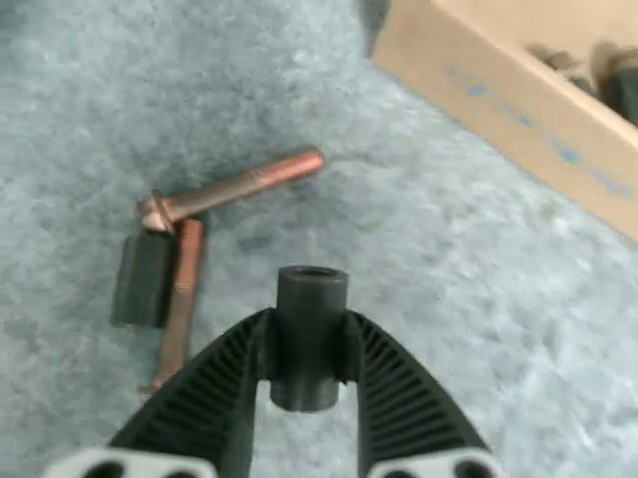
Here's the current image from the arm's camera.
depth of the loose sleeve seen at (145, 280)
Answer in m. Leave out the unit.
0.164
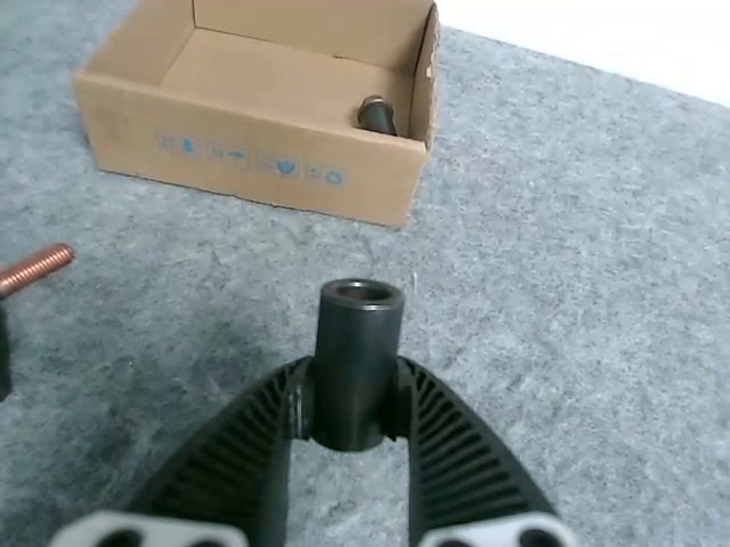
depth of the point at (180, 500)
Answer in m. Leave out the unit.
0.078
